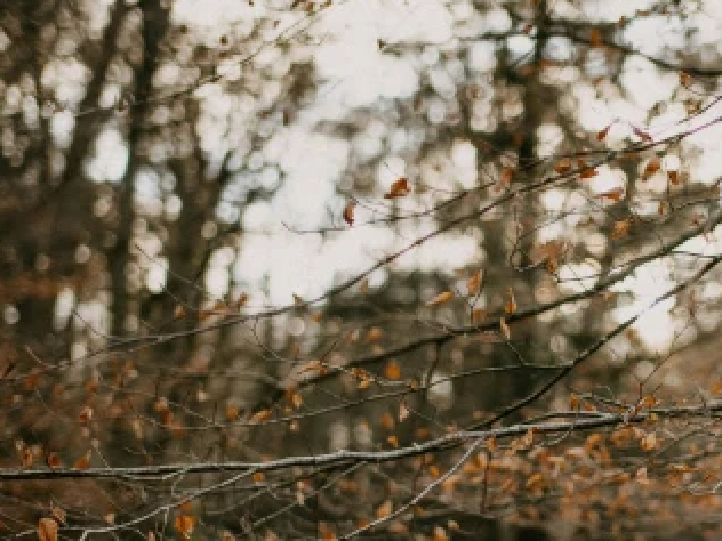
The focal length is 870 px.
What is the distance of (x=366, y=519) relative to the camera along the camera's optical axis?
443cm

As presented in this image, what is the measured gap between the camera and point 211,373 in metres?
4.35

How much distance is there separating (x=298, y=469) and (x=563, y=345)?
7542mm

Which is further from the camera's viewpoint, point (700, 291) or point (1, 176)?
point (1, 176)

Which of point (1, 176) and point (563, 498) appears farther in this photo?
point (1, 176)

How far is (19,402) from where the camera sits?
199 inches

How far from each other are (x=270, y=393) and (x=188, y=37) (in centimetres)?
265

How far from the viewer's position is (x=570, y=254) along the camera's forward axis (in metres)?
3.37

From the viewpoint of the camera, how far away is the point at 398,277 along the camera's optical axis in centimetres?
1278

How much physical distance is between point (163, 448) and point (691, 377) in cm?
374

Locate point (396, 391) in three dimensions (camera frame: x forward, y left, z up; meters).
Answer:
(3.43, -0.15, -0.48)

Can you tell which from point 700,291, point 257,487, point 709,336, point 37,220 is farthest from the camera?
point 37,220

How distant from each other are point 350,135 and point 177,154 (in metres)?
3.84

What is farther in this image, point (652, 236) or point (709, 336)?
point (709, 336)

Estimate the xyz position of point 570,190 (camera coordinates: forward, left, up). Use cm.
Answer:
(347, -85, 32)

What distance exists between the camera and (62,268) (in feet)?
43.3

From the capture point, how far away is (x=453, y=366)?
10149 mm

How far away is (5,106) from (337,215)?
602 cm

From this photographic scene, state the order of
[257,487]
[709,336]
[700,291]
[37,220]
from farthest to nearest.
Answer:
[37,220]
[709,336]
[700,291]
[257,487]

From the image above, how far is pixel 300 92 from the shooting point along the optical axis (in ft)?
18.0

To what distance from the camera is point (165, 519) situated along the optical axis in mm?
3323

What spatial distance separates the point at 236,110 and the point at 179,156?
2578 millimetres

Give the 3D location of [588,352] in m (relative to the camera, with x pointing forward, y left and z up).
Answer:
(3.13, -0.84, -0.30)
